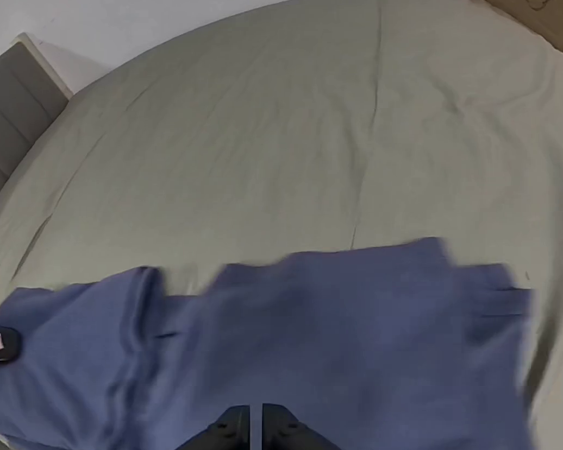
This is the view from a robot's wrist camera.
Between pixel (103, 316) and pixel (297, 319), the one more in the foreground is pixel (297, 319).
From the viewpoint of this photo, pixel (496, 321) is 6.5 in away.
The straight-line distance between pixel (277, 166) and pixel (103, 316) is 8.5 in.
